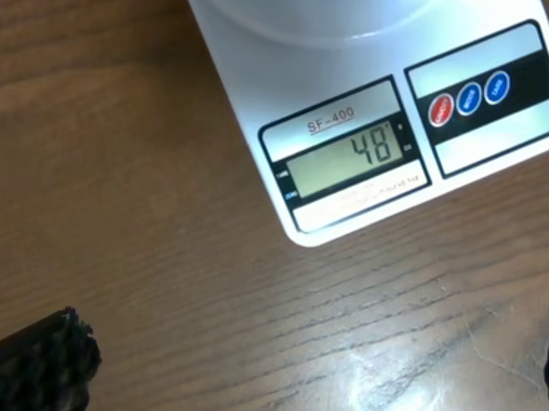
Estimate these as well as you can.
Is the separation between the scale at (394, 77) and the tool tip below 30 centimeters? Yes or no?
yes
